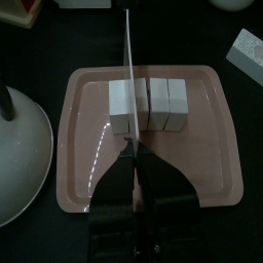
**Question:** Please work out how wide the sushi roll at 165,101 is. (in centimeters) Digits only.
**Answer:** 2.0

